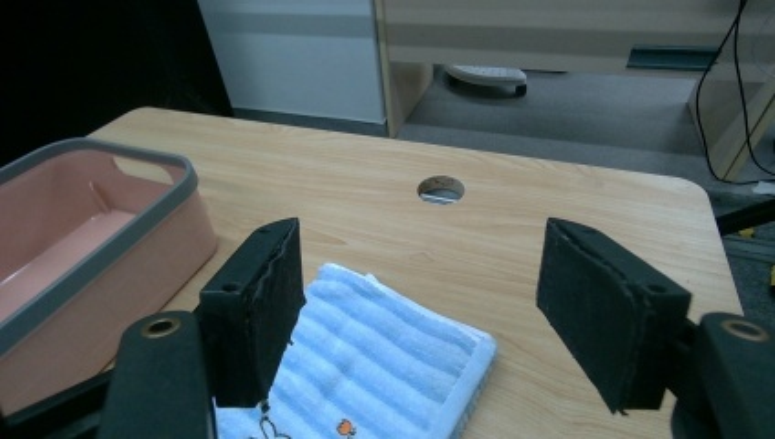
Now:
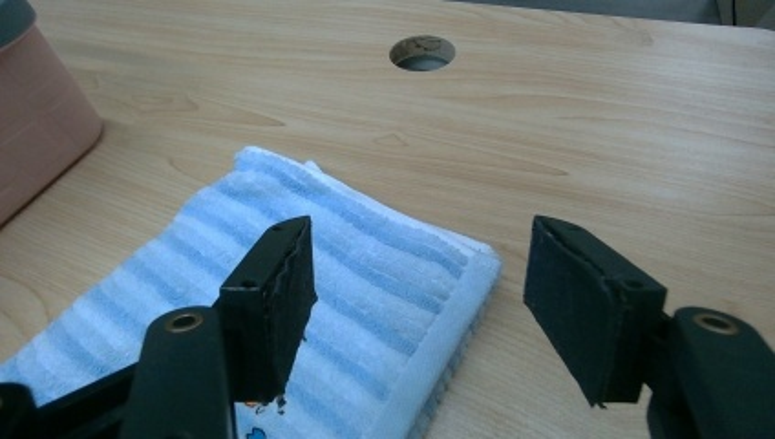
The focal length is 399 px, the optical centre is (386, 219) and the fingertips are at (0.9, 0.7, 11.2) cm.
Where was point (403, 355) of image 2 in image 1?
[437, 403]
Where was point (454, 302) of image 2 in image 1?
[468, 370]
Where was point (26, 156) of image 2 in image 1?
[178, 265]
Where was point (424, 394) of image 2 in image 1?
[451, 427]
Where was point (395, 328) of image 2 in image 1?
[432, 386]
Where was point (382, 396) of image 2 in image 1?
[426, 428]
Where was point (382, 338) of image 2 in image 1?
[423, 393]
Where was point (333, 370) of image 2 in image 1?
[394, 413]
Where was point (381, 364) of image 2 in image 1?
[424, 409]
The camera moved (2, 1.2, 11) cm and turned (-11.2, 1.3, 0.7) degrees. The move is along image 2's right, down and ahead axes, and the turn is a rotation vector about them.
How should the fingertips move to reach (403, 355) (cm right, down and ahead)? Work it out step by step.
In image 1: (437, 403)
Lens distortion: small
Corrected for the turn = (437, 403) rotated by (11.2, -1.3, -0.7) degrees = (426, 314)
Parallax in y = 314 - 355 = -41 px
Pixels from centre = 314 - 219 = 95 px
Depth = (focal length · move down - pixels from centre · move ahead) / parallax = (399 · 1.2 - 95 · 11) / (-41) = (478.8 - 1045) / (-41) = -566.2 / (-41) = 13.8 cm
Right of the camera = (x - centre x) · depth / focal length = (403 - 386) · 13.8 / 399 = 0.6 cm
Down from the camera = (y - centre y) · depth / focal length = (355 - 219) · 13.8 / 399 = 4.7 cm
Offset = (right, down, depth) - fingertips = (0.6, 4.7, 13.8) - (0.9, 0.7, 11.2) = (-0.3, 4.0, 2.6) cm
Would the fingertips close on that exact spot? no
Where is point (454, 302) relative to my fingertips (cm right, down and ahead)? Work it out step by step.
In image 1: (468, 370)
Lens distortion: small
Corrected for the turn = (468, 370) rotated by (11.2, -1.3, -0.7) degrees = (456, 285)
Parallax in y = 285 - 302 = -17 px
Pixels from centre = 285 - 219 = 66 px
Depth = (focal length · move down - pixels from centre · move ahead) / parallax = (399 · 1.2 - 66 · 11) / (-17) = (478.8 - 726) / (-17) = -247.2 / (-17) = 14.5 cm
Right of the camera = (x - centre x) · depth / focal length = (454 - 386) · 14.5 / 399 = 2.5 cm
Down from the camera = (y - centre y) · depth / focal length = (302 - 219) · 14.5 / 399 = 3.0 cm
Offset = (right, down, depth) - fingertips = (2.5, 3.0, 14.5) - (0.9, 0.7, 11.2) = (1.6, 2.3, 3.3) cm
Would the fingertips close on that exact spot? no
